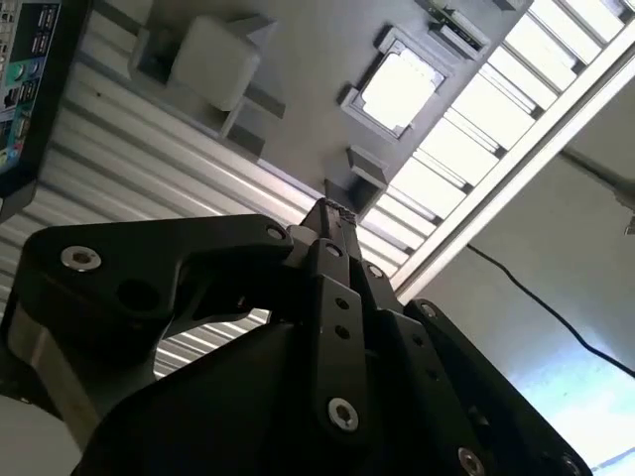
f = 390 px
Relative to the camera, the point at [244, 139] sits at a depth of 29.5 centimeters.
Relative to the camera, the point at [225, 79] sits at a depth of 16.1 centimeters.
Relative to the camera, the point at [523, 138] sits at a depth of 32.4 centimeters.
